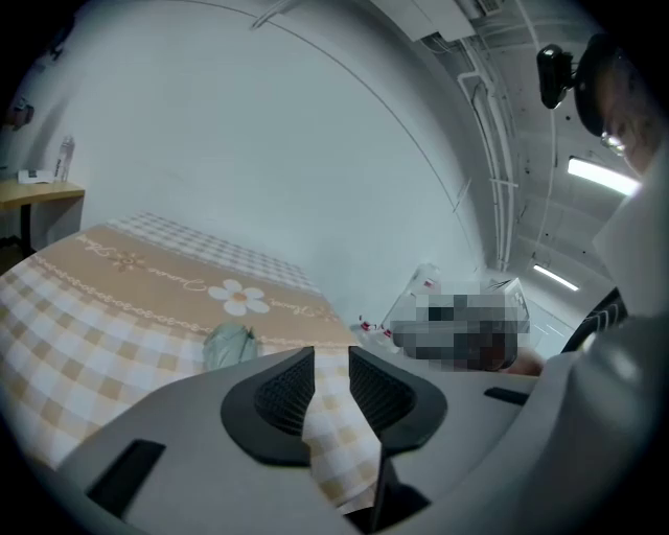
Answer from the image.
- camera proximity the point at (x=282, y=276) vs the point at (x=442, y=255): the point at (x=282, y=276)
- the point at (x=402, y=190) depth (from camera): 122.6cm
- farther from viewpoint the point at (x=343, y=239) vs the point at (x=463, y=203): the point at (x=463, y=203)
